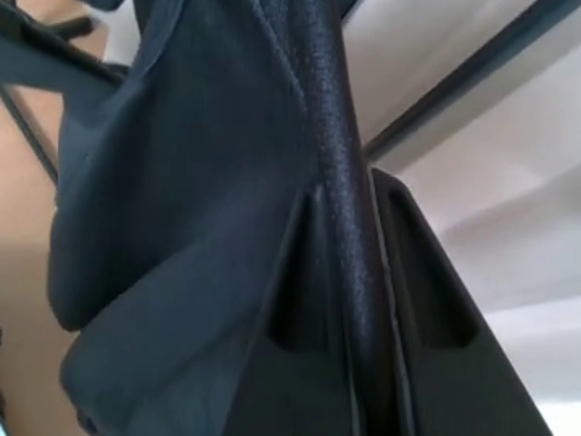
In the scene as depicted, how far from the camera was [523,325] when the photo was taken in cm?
64.4

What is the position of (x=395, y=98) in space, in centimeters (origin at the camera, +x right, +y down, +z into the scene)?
(13.2, -15.0, 64.8)

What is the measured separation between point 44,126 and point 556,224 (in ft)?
3.624

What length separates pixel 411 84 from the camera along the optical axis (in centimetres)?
61.0

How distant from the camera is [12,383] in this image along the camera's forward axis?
1050 millimetres

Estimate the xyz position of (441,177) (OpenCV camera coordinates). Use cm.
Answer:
(19.0, -5.1, 64.6)

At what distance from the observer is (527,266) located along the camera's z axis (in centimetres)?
59.4

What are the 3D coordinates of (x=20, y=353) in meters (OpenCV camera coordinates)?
(-0.547, 0.273, 1.069)

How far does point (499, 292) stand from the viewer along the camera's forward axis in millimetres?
658

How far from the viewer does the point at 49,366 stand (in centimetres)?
108.2

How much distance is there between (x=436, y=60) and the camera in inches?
22.09

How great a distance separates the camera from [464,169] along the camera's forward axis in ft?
1.994

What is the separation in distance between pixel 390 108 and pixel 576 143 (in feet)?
0.848

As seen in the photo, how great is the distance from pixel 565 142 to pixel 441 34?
16.9 cm

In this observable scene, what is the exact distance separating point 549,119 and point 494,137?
7.1 cm

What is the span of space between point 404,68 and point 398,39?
0.035 m

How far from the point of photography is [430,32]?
0.544 meters
